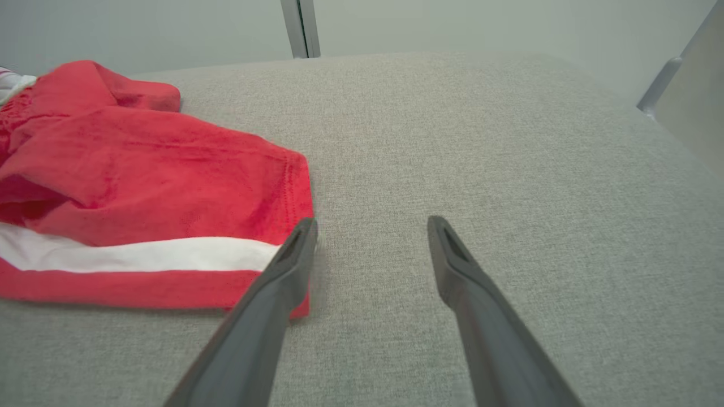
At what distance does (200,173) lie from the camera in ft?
0.602

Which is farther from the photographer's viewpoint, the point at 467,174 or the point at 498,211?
the point at 467,174

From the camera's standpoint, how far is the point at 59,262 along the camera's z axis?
162 mm

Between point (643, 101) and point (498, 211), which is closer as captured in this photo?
point (498, 211)

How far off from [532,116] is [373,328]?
0.851 feet

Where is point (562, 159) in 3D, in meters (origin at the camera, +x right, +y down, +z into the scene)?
(0.173, -0.038, 0.237)

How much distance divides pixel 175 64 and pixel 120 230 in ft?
2.507

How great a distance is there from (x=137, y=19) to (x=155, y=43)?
0.060 meters

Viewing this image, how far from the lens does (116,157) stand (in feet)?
0.584

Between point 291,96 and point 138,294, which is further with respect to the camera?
point 291,96

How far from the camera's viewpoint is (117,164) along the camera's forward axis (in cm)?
17.7

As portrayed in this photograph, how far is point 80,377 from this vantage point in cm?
14.7

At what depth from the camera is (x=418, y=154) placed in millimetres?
242

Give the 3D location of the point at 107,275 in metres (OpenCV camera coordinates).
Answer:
(-0.147, 0.042, 0.156)

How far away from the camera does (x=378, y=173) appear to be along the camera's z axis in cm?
22.7

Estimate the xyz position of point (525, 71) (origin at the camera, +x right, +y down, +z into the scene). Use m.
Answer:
(0.211, -0.170, 0.354)

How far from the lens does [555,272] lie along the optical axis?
17.4 cm

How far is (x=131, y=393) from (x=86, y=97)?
200 millimetres

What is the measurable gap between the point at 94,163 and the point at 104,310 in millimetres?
93

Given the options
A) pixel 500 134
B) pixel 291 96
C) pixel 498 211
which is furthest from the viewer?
pixel 291 96

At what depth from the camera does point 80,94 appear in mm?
192

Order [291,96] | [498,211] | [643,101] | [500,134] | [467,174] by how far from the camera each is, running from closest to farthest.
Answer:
[498,211] → [467,174] → [500,134] → [291,96] → [643,101]

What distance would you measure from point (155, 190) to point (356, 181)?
0.135 meters
